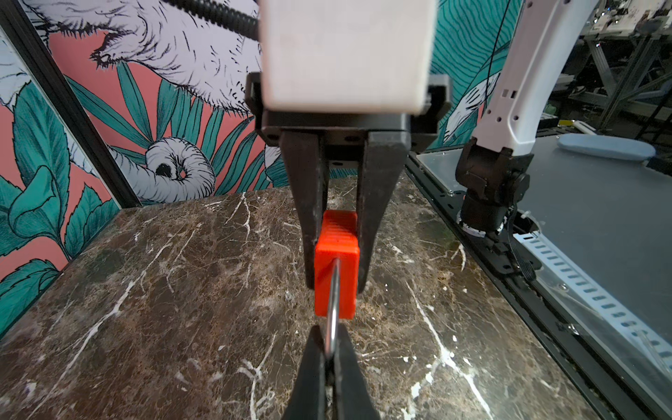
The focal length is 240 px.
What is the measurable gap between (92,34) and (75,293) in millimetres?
454

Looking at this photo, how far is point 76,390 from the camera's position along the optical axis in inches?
10.89

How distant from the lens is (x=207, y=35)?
48.2cm

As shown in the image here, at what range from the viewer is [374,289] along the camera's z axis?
34.8 cm

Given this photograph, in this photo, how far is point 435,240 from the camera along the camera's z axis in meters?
0.416

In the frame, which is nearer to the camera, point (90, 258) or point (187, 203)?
point (90, 258)

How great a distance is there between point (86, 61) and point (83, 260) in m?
0.374

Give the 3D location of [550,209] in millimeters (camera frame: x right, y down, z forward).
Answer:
(422, 12, 449)

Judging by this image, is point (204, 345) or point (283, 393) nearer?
point (283, 393)

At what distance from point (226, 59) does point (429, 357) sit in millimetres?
614

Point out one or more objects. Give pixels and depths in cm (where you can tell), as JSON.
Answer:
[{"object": "red padlock", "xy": [336, 261], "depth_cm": 10.6}, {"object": "worktop", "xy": [145, 291], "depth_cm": 38.1}, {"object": "cable conduit", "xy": [225, 18]}]

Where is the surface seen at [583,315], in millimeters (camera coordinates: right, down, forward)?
(317, 131, 292)

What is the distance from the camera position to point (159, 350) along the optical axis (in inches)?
12.01

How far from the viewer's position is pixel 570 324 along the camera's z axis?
11.32 inches

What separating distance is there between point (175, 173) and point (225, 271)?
369 mm

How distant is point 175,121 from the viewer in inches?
21.97

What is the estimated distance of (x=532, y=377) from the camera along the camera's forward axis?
0.251 m

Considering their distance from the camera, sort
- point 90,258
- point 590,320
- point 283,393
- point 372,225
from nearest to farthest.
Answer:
point 372,225, point 283,393, point 590,320, point 90,258
